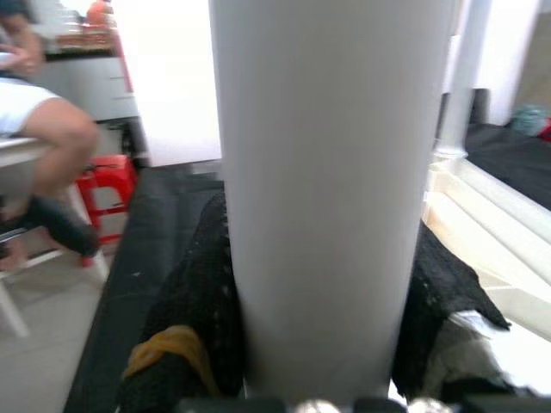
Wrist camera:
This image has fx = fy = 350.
What's the distance to the surface at (224, 140) from the camera position?
Answer:
0.058 m
How far is the surface at (374, 368) from where the picture was taken?
Answer:
0.062 m
Which one's nearer, the surface at (359, 122) or the surface at (108, 305)?
Answer:
the surface at (359, 122)
